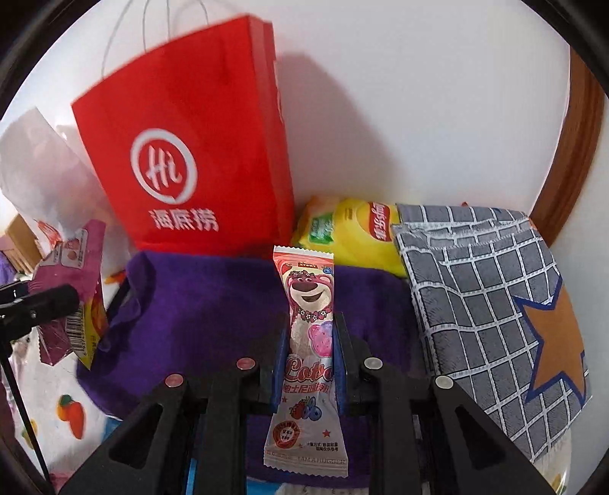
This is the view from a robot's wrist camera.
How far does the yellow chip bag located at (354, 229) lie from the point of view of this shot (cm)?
Looks like 27.2 centimeters.
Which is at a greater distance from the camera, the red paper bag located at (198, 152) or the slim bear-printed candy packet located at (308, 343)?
It would be the red paper bag.
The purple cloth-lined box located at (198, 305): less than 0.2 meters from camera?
No.
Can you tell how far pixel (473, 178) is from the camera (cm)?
Looks like 27.8 centimeters.
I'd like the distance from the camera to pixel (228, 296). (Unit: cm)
About 25.9 centimeters.
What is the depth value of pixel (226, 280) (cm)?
Roughly 26.5 centimeters.
